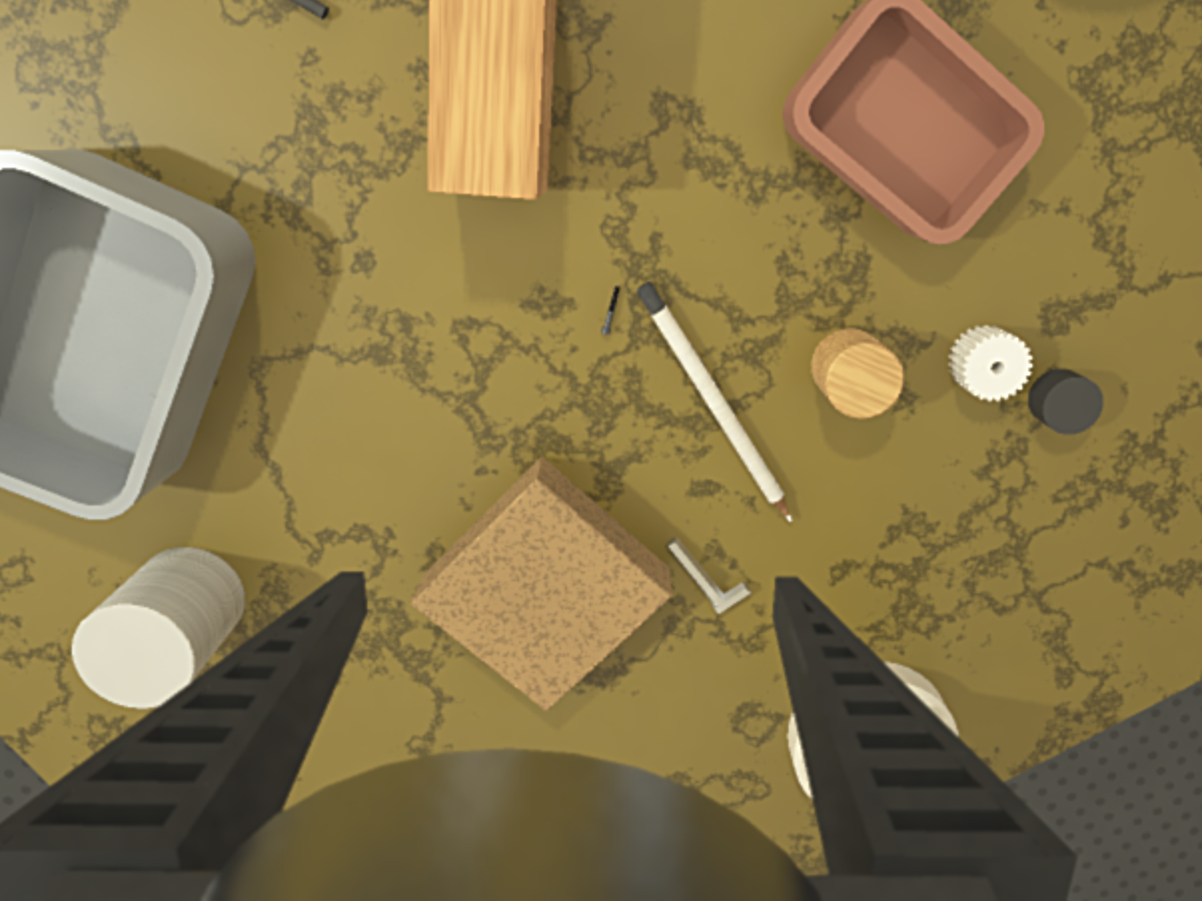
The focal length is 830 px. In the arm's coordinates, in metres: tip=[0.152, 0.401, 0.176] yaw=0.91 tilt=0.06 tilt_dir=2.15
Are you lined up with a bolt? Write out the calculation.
Bolt: pixel (609, 314)
Spot straight below the gripper: (598, 312)
Offset right in the image ≈ 0.005 m
Offset up in the image ≈ 0.000 m
Image right, in the arm's axes = (cos(yaw), sin(yaw)) = (cos(0.91), sin(0.91)) = (0.614, 0.790)
Image up, in the arm's axes = (-sin(yaw), cos(yaw)) = (-0.790, 0.614)
Move = offset right × image right + offset up × image up = 0.005 × (0.614, 0.790) + 0.000 × (-0.790, 0.614) = (0.003, 0.004) m
Goal = tip + move = (0.152, 0.401) + (0.003, 0.004) = (0.155, 0.405) m
Length of the move = √(0.003² + 0.004²) = 0.005 m
Lined up (within 0.02 m)? 0.005 < 0.02, so yes
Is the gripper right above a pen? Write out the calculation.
Pen: pixel (711, 396)
Spot straight below the gripper: (598, 312)
Offset right in the image ≈ 0.054 m
Offset up in the image ≈ -0.039 m
Image right, in the arm's axes = (cos(yaw), sin(yaw)) = (cos(0.91), sin(0.91)) = (0.614, 0.790)
Image up, in the arm's axes = (-sin(yaw), cos(yaw)) = (-0.790, 0.614)
Move = offset right × image right + offset up × image up = 0.054 × (0.614, 0.790) + (-0.039) × (-0.790, 0.614) = (0.064, 0.019) m
Goal = tip + move = (0.152, 0.401) + (0.064, 0.019) = (0.216, 0.420) m
Length of the move = √(0.064² + 0.019²) = 0.067 m
Lined up (within 0.02 m)? 0.067 ≥ 0.02, so no
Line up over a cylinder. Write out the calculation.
Cylinder: pixel (857, 372)
Spot straight below the gripper: (598, 312)
Offset right in the image ≈ 0.118 m
Offset up in the image ≈ -0.020 m
Image right, in the arm's axes = (cos(yaw), sin(yaw)) = (cos(0.91), sin(0.91)) = (0.614, 0.790)
Image up, in the arm's axes = (-sin(yaw), cos(yaw)) = (-0.790, 0.614)
Move = offset right × image right + offset up × image up = 0.118 × (0.614, 0.790) + (-0.020) × (-0.790, 0.614) = (0.088, 0.081) m
Goal = tip + move = (0.152, 0.401) + (0.088, 0.081) = (0.240, 0.482) m
Length of the move = √(0.088² + 0.081²) = 0.120 m
Lined up before moving (within 0.02 m)? 0.120 ≥ 0.02, so no
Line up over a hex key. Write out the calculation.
Hex key: pixel (705, 580)
Spot straight below the gripper: (598, 312)
Offset right in the image ≈ 0.055 m
Offset up in the image ≈ -0.139 m
Image right, in the arm's axes = (cos(yaw), sin(yaw)) = (cos(0.91), sin(0.91)) = (0.614, 0.790)
Image up, in the arm's axes = (-sin(yaw), cos(yaw)) = (-0.790, 0.614)
Move = offset right × image right + offset up × image up = 0.055 × (0.614, 0.790) + (-0.139) × (-0.790, 0.614) = (0.144, -0.042) m
Goal = tip + move = (0.152, 0.401) + (0.144, -0.042) = (0.296, 0.359) m
Length of the move = √(0.144² + (-0.042)²) = 0.150 m
Lined up before moving (within 0.02 m)? 0.150 ≥ 0.02, so no
